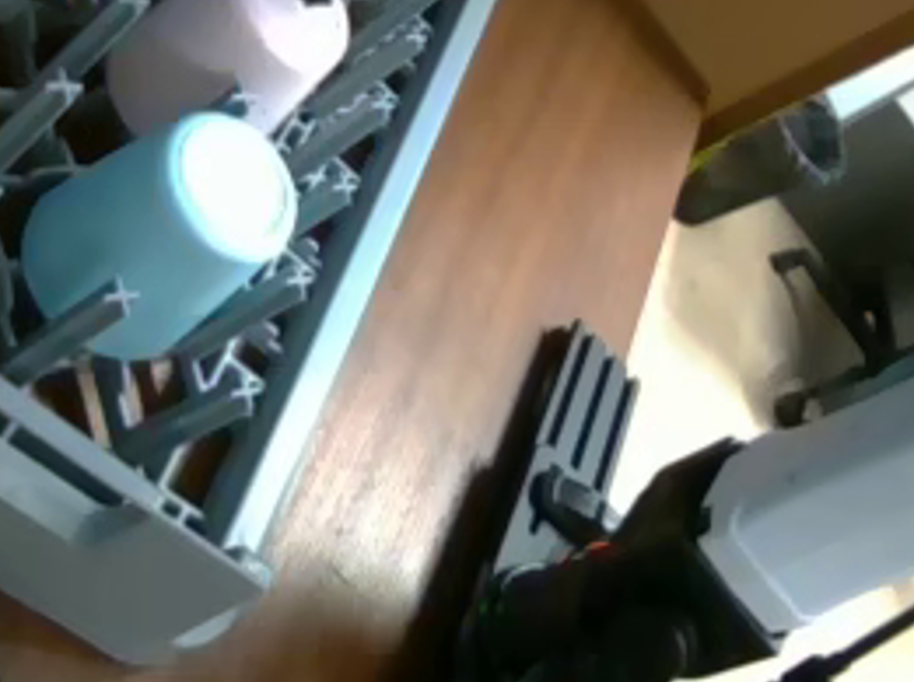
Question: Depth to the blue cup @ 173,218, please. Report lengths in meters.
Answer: approximately 0.378 meters

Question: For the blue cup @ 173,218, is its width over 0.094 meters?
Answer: no

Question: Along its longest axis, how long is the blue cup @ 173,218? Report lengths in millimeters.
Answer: approximately 99 millimeters

